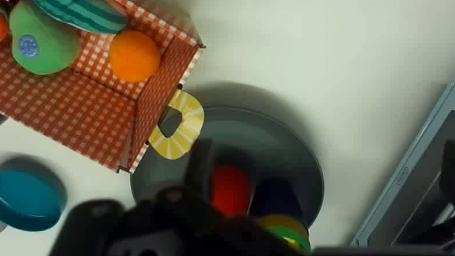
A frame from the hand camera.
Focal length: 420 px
Q: Looking at this photo, what's the depth of the orange toy near x=133, y=52? [mm] Roughly is fine. Answer in a sentence.
A: That's 447 mm.
Q: The red-checked basket near x=94, y=111 and the orange toy near x=133, y=52: distance? [mm] Roughly is fine. Tell me briefly.
A: Best guess: 89 mm.
Q: At what distance from the camera does the red-checked basket appear? [mm] Roughly is fine. Answer in a sentence.
A: It's about 480 mm away.
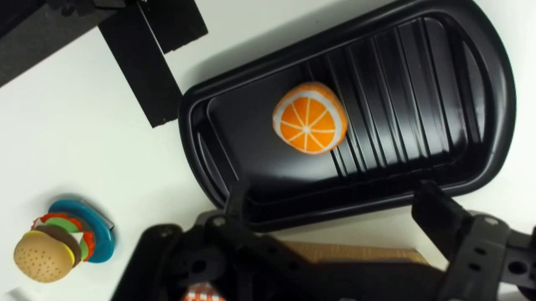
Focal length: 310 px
Q: Looking at this photo, what's the depth of the black ribbed tray? [mm] Roughly is fine. Answer in a sentence.
A: That's 232 mm.
Q: The orange-slice toy near x=310, y=115 and the black ribbed tray near x=412, y=64: distance? [mm] Roughly is fine. Tell me briefly.
A: Best guess: 87 mm.
Q: At what distance from the camera does the orange-slice toy appear? [mm] Roughly is fine. Answer in a sentence.
A: It's about 228 mm away.
